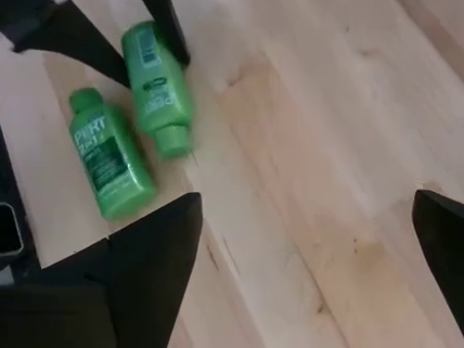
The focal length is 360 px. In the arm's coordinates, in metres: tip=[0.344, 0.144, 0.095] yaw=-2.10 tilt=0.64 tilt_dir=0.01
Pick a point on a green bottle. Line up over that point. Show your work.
Green bottle: pixel (121, 181)
Going straight down, the gripper lands at: (364, 214)
Gap right in the picture ≈ -0.148 m
Gap up in the picture ≈ 0.020 m
Picture right, in the arm's axes = (cos(yaw), sin(yaw)) = (cos(-2.10), sin(-2.10)) = (-0.505, -0.863)
Picture up, in the arm's axes = (-sin(yaw), cos(yaw)) = (0.863, -0.505)
Move = gap right * picture right + gap up * picture up = -0.148 * (-0.505, -0.863) + 0.020 * (0.863, -0.505) = (0.092, 0.118) m
Goal = tip + move = (0.344, 0.144) + (0.092, 0.118) = (0.436, 0.262) m
Length of the move = sqrt(0.092^2 + 0.118^2) = 0.150 m
Lined up before moving (within 0.02 m)? 0.150 >= 0.02, so no
